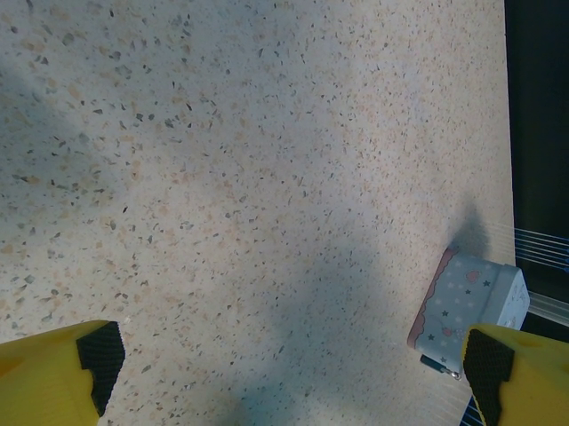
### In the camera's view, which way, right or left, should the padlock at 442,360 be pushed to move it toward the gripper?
left

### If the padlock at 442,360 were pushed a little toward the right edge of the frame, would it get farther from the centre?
yes

